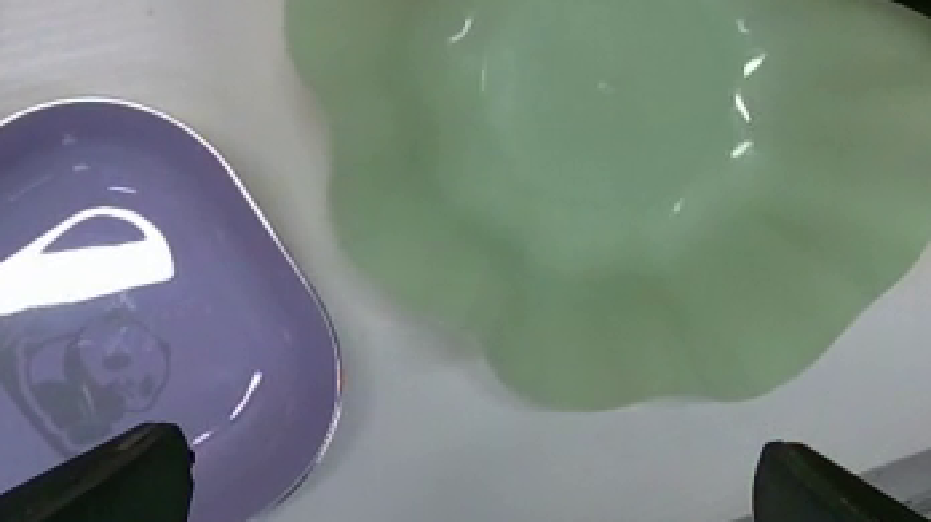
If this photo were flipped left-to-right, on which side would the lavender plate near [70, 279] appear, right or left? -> right
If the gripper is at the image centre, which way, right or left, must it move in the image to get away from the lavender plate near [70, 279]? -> right
